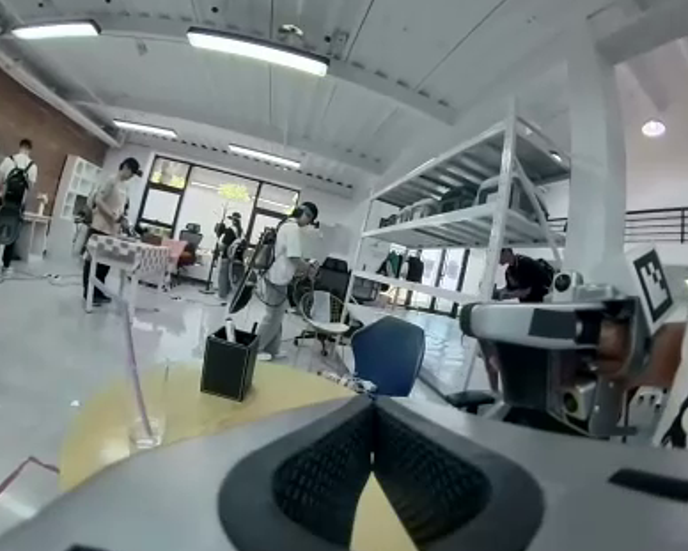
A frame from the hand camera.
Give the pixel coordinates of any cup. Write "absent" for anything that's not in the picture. x=144, y=429
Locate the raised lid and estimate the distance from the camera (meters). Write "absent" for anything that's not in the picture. absent
